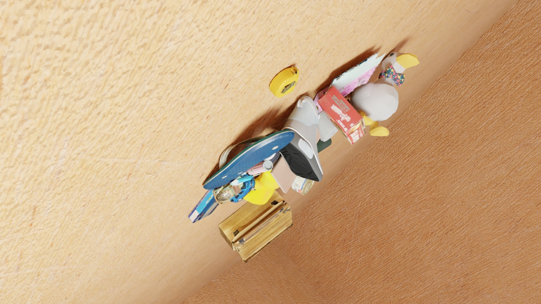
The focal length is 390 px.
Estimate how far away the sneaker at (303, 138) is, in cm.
102.0
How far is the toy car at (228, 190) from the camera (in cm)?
103.9
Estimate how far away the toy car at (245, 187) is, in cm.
116.1
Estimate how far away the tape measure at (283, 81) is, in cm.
76.7
